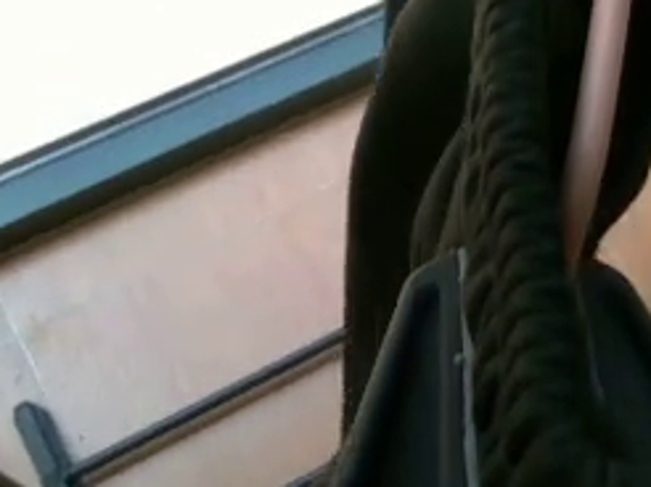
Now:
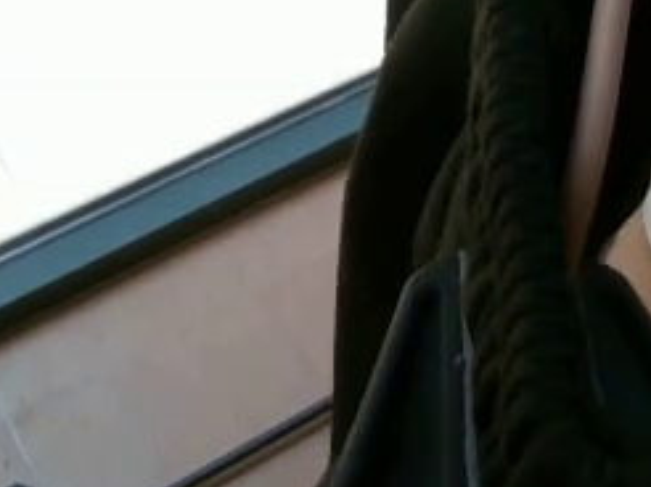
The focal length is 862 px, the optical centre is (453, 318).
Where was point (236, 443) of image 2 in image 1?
[251, 369]
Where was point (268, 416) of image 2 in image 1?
[284, 343]
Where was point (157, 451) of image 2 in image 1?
[170, 373]
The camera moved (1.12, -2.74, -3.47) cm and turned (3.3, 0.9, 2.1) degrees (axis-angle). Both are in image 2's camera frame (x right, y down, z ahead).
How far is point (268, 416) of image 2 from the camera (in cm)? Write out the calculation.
Match in image 1: (284, 343)
Lens distortion: small
With the camera's turn undone = (284, 343) rotated by (-3.3, -0.9, -2.1) degrees = (271, 399)
Shift in y = 399 - 416 = -17 px
Pixels from centre = 399 - 318 = 81 px
Depth = (focal length * move down - pixels from centre * move ahead) / shift = (862 * (-2.74) - 81 * (-3.47)) / (-17) = (-2361.88 - (-281.07)) / (-17) = -2080.81 / (-17) = 122.4 cm
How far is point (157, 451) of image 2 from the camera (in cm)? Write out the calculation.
Match in image 1: (170, 373)
Lens distortion: small
With the camera's turn undone = (170, 373) rotated by (-3.3, -0.9, -2.1) degrees = (156, 434)
Shift in y = 434 - 451 = -17 px
Pixels from centre = 434 - 318 = 116 px
Depth = (focal length * move down - pixels from centre * move ahead) / shift = (862 * (-2.74) - 116 * (-3.47)) / (-17) = (-2361.88 - (-402.52)) / (-17) = -1959.36 / (-17) = 115.3 cm
